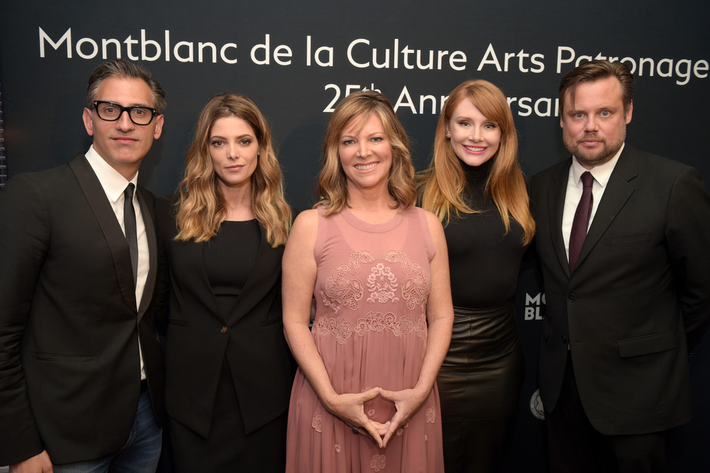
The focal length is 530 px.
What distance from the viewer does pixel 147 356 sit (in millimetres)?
2164

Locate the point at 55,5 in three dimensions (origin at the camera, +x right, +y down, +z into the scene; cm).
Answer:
(-154, -119, 272)

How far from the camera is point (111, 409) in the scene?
6.75ft

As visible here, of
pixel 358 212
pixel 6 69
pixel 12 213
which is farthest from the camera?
pixel 6 69

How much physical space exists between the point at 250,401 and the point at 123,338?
1.96ft

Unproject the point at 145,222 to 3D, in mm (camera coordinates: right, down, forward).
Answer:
(-880, -57, 2213)

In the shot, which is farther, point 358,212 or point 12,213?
point 358,212

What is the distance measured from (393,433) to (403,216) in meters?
0.86

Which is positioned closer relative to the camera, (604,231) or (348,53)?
(604,231)

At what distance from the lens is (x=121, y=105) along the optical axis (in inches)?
82.7

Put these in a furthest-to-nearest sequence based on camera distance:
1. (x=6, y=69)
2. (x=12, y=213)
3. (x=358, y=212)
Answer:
(x=6, y=69), (x=358, y=212), (x=12, y=213)

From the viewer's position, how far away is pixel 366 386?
212 cm

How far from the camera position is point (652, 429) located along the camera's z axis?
2363 mm

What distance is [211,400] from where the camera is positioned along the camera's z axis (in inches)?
87.9

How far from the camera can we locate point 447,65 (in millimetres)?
3018

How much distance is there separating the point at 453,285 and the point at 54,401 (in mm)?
1684

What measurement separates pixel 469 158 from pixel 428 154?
0.69 metres

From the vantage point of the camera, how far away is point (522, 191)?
2578mm

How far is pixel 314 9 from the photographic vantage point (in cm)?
288

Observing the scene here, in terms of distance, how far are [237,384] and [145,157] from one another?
1429 mm

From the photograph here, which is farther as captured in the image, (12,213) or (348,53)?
(348,53)

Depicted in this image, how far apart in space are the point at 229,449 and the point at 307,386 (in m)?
0.49

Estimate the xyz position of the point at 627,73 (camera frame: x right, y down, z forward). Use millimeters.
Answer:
(1257, -752, 2432)
